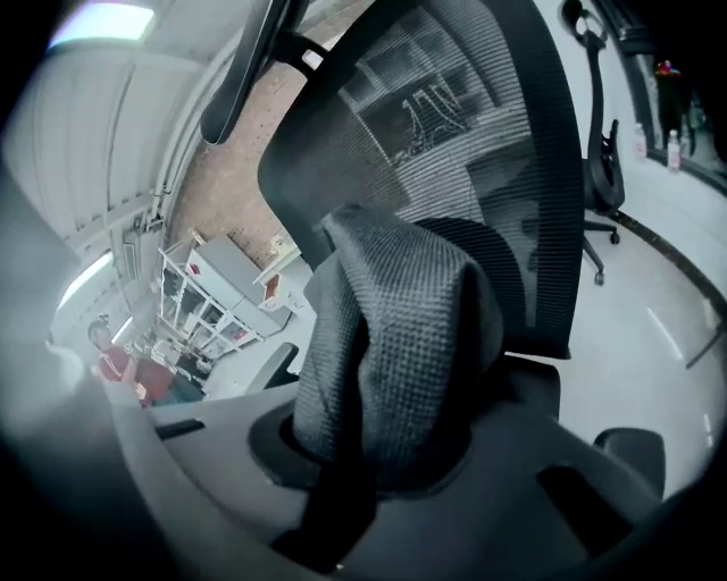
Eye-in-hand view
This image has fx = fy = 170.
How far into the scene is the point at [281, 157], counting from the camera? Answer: 26.1 centimeters.
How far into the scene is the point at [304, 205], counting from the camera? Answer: 29.9 centimeters.
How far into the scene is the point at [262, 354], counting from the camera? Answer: 204.9 centimeters.
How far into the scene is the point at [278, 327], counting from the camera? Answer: 211.8 centimeters.
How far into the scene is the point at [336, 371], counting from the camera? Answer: 8.3 centimeters.
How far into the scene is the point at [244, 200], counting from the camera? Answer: 161.6 centimeters.
